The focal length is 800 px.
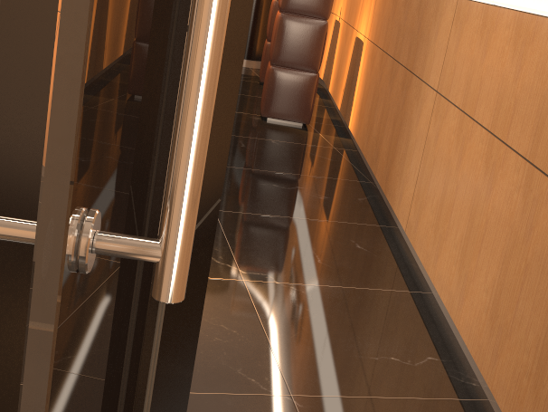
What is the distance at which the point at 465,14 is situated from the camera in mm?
4024

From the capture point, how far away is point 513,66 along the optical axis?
320cm

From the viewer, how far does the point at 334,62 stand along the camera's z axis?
30.3ft

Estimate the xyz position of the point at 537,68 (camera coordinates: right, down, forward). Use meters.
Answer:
(0.98, -0.51, 2.93)

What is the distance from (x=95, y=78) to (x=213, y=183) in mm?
1173

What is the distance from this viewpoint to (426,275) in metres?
4.22

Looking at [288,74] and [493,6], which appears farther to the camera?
[288,74]

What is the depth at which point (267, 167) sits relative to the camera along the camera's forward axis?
5868 millimetres

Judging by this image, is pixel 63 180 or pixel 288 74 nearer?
pixel 63 180

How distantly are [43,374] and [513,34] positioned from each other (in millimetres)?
3052

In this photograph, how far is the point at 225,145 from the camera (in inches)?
68.5

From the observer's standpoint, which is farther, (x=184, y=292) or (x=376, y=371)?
(x=376, y=371)

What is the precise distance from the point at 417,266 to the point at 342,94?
403cm

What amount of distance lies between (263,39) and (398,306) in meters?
7.41

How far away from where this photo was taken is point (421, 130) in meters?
4.57

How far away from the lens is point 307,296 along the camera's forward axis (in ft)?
12.3

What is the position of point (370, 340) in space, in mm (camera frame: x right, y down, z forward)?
(412, 570, 3418)

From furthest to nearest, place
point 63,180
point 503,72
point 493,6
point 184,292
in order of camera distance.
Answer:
point 493,6 > point 503,72 > point 184,292 > point 63,180

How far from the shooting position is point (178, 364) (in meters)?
1.74

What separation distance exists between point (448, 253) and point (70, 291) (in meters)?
3.29

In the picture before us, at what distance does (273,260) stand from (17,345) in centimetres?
262

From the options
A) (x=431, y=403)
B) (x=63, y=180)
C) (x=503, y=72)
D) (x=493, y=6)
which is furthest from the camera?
(x=493, y=6)

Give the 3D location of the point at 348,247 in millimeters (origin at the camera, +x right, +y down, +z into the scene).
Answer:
(420, 234, 4501)
